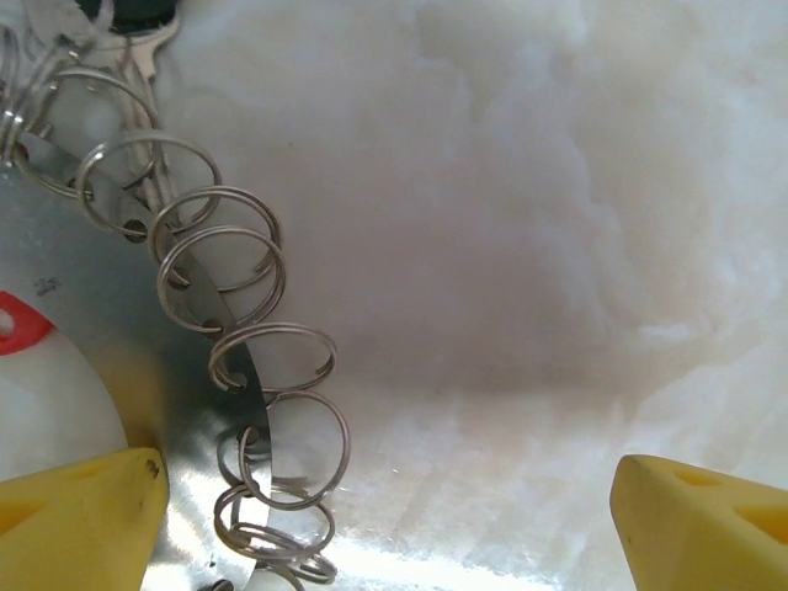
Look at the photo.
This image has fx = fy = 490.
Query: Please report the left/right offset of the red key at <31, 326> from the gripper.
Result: 0.069 metres to the left
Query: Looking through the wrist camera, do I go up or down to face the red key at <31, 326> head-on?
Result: Up
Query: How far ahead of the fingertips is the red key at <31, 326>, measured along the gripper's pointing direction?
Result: Approx. 0.010 metres
